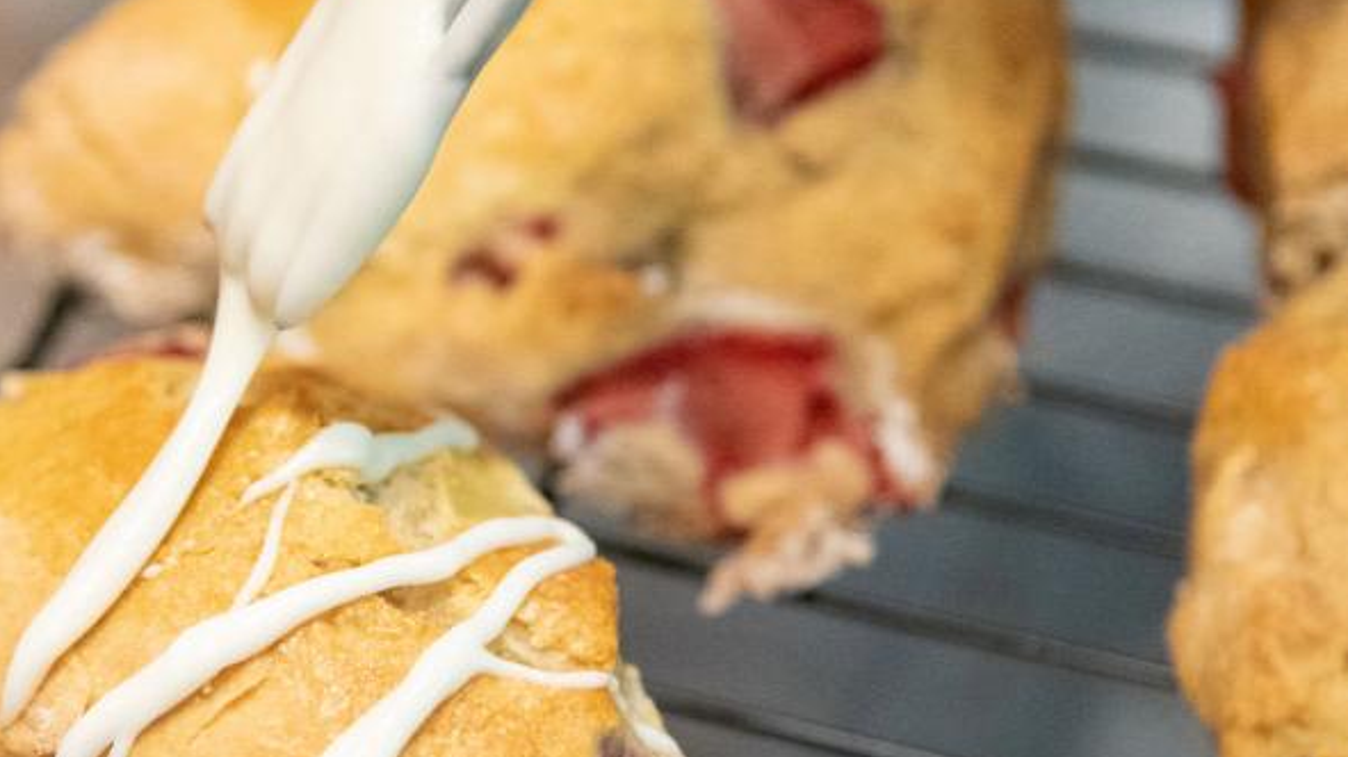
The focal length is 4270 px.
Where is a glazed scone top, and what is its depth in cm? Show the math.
Pixel: (637, 103)
Endpoints: (5, 226), (1057, 21)
Apparent size = √((1057 − 5)² + (226 − 21)²) = 1072 px
Physical size ≈ 9.6 cm
Distance from the camera = focal length × physical size / apparent size = 4270 × 9.6 / 1072 = 38.2 cm
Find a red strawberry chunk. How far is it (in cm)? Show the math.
Pixel: (726, 400)
Endpoints: (564, 393), (845, 402)
Apparent size = √((845 − 564)² + (402 − 393)²) = 281 px
Physical size ≈ 2.5 cm
Distance from the camera = focal length × physical size / apparent size = 4270 × 2.5 / 281 = 38.0 cm
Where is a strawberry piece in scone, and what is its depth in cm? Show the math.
Pixel: (742, 450)
Endpoints: (555, 416), (931, 484)
Apparent size = √((931 − 555)² + (484 − 416)²) = 382 px
Physical size ≈ 3.3 cm
Distance from the camera = focal length × physical size / apparent size = 4270 × 3.3 / 382 = 36.9 cm
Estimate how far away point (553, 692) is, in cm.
31.6
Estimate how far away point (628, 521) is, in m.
0.373
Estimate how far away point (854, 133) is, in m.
0.383
